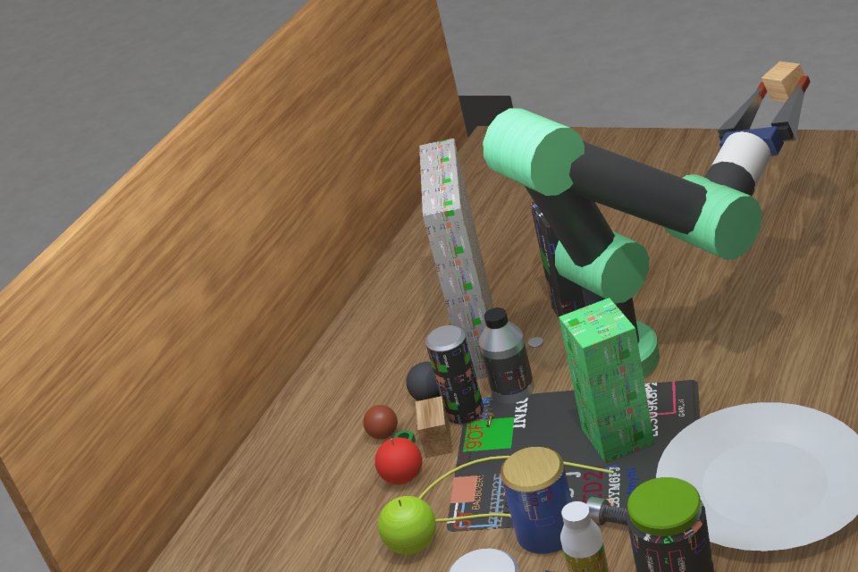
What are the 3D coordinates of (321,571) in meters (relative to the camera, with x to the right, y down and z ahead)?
(-0.131, 0.348, 1.621)

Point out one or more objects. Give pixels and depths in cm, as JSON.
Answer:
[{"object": "block", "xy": [782, 79], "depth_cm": 179.2}]

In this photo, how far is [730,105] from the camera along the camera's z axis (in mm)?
3841

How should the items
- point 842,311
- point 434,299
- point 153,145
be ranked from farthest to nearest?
point 153,145
point 434,299
point 842,311

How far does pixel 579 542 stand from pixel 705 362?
0.44 meters

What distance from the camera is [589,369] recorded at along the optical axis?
62.30 inches

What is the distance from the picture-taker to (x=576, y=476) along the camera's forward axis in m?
1.66

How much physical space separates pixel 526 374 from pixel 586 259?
0.647ft

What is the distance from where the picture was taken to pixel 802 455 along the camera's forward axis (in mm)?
1597

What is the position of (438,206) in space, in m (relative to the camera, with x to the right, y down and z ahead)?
(0.012, -0.104, 1.721)

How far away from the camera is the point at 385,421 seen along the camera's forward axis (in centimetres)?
177.3

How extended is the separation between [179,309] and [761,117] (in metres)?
2.40

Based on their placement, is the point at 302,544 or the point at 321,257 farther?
the point at 321,257

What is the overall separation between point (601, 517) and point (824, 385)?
35.7 cm

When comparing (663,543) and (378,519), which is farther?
(378,519)

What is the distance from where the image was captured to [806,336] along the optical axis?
1.78 metres

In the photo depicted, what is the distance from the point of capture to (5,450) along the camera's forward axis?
4.912ft

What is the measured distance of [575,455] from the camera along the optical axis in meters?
1.69
